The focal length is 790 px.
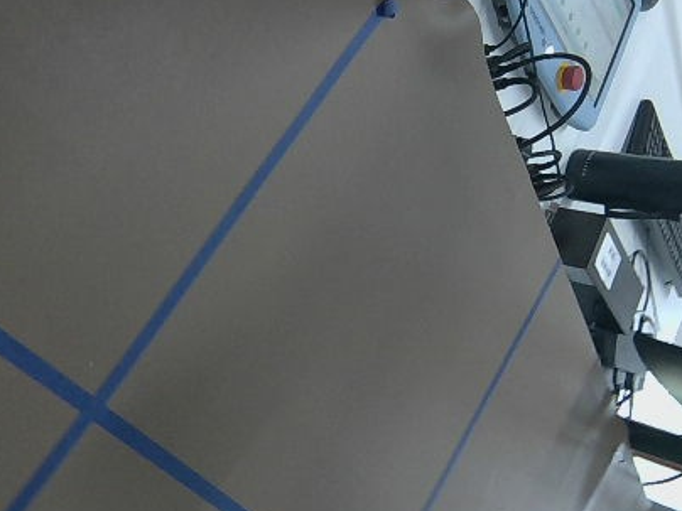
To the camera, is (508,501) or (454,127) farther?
(508,501)

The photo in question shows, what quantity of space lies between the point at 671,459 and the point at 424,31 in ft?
2.819

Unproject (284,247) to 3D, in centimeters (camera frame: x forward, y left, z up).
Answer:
(51.0, 3.7, 0.6)

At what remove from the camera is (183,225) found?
44.2 cm

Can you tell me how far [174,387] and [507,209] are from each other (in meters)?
0.388

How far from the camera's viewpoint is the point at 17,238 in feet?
1.209

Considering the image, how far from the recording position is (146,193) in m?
0.418

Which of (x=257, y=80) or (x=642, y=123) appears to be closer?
(x=257, y=80)

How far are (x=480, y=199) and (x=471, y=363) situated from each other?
157mm

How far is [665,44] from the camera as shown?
122.3 cm

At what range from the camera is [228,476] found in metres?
0.513

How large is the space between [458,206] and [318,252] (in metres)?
0.175

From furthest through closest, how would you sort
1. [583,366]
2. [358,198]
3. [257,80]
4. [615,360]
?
[615,360], [583,366], [358,198], [257,80]

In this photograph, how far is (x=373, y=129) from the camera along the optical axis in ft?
1.824

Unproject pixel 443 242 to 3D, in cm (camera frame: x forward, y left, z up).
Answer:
(65.7, -8.5, 1.1)

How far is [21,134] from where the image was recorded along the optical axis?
0.359m

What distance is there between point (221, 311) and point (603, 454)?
0.783 m

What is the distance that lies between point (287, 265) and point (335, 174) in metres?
0.072

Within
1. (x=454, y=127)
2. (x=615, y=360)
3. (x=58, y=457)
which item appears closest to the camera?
(x=58, y=457)

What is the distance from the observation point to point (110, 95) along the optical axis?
390mm

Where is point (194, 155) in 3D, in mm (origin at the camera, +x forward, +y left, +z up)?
(439, 82, 56)

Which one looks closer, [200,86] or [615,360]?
[200,86]

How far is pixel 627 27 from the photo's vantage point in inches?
41.40
